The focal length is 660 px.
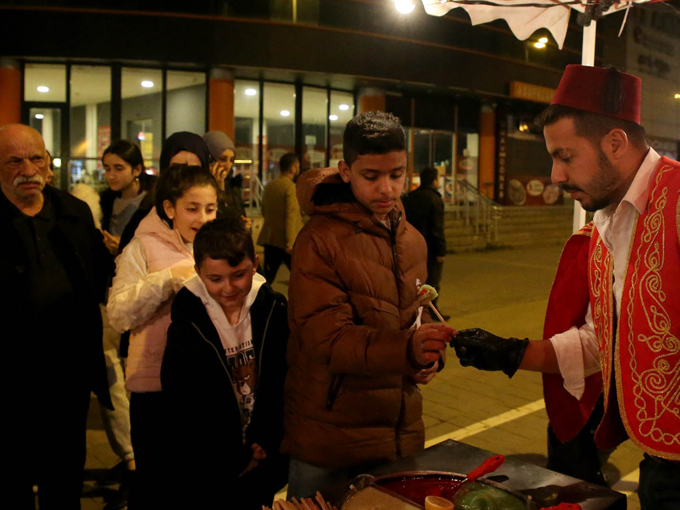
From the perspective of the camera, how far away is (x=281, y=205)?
8.00m

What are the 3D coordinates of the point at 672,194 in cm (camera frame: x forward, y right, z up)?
(173, 91, 16)

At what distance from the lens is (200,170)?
338 cm

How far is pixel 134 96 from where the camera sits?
17963mm

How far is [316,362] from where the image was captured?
216 centimetres

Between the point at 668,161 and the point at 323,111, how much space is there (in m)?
18.6

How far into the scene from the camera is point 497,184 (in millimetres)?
23532

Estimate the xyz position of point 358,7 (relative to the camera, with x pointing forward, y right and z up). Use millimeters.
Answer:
(18330, 532, 6980)

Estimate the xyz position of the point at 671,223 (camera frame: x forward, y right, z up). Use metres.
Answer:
(1.71, 0.89, 0.08)

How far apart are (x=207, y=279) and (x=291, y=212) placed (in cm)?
519

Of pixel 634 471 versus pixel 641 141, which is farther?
pixel 634 471

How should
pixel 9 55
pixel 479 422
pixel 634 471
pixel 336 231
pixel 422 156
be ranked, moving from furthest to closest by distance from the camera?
1. pixel 422 156
2. pixel 9 55
3. pixel 479 422
4. pixel 634 471
5. pixel 336 231

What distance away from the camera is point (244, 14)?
1705cm

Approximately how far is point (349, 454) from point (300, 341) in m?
0.41

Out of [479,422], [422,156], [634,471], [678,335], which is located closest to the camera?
[678,335]

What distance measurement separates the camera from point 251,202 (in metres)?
17.8

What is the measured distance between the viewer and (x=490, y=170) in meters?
23.5

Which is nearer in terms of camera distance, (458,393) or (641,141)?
(641,141)

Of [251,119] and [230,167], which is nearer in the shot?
[230,167]

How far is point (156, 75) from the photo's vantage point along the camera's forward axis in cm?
1778

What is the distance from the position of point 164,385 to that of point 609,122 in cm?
196

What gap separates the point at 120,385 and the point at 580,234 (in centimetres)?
307

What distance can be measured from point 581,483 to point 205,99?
17280mm
